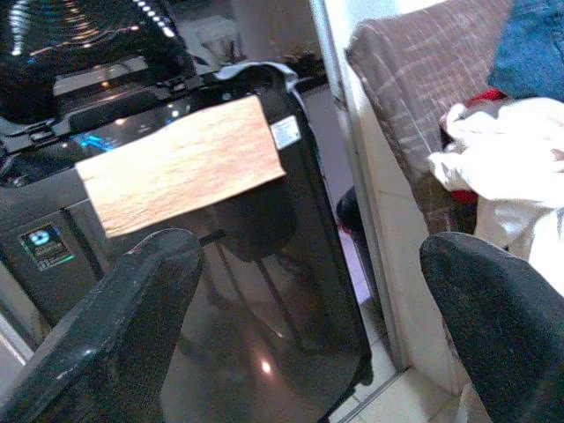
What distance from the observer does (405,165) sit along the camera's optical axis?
480 millimetres

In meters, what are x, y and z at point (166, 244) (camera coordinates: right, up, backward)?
(-0.028, -0.007, -0.085)

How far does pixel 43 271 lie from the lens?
0.50 m

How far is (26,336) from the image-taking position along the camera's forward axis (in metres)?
0.46

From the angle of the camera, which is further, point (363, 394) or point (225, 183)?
point (363, 394)

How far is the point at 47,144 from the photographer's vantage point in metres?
0.55

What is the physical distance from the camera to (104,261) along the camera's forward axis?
0.54 metres

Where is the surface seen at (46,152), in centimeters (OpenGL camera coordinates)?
(-36.9, 9.6, -55.2)

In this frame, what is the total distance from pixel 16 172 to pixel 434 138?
0.59 m

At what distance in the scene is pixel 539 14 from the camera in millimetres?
314

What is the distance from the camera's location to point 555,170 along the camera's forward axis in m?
0.29

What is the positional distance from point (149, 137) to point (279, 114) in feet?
0.86

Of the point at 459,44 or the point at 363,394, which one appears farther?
the point at 363,394

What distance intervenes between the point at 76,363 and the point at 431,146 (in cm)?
46.9

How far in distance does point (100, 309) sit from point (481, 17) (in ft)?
2.13

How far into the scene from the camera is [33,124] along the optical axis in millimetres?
555

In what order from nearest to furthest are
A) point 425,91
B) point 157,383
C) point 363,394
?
point 157,383 < point 425,91 < point 363,394

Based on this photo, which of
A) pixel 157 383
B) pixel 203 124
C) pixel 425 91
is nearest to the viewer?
pixel 157 383

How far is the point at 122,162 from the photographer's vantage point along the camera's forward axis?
0.54 meters

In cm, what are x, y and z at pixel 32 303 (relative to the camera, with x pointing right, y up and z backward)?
(-35.3, -12.7, -50.0)

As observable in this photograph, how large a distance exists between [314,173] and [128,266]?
70.2 centimetres

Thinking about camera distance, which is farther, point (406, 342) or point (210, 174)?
point (406, 342)

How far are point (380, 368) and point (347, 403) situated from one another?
149 mm
